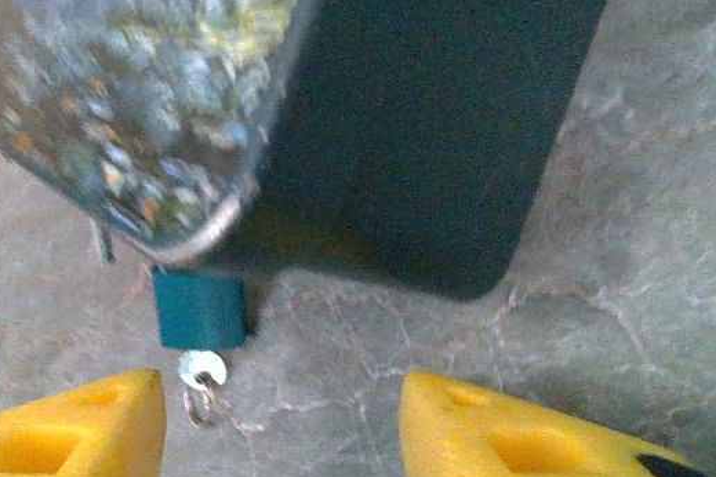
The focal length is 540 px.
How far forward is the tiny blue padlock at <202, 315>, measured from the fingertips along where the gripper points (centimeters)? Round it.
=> 5
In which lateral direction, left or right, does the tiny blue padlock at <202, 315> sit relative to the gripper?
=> left
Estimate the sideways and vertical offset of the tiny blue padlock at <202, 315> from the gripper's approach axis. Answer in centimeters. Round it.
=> 2 left, 2 down
